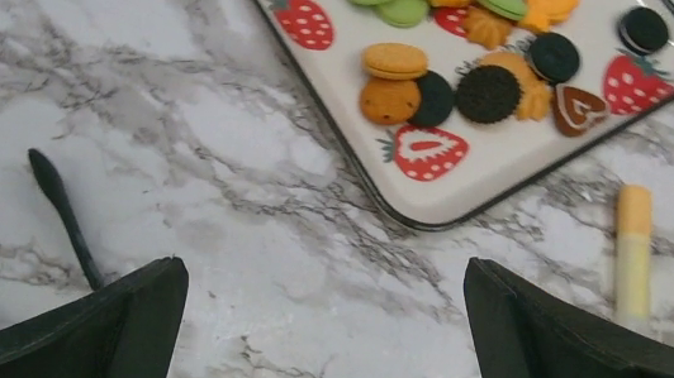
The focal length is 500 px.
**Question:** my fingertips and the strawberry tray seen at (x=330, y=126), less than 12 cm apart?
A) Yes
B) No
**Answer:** B)

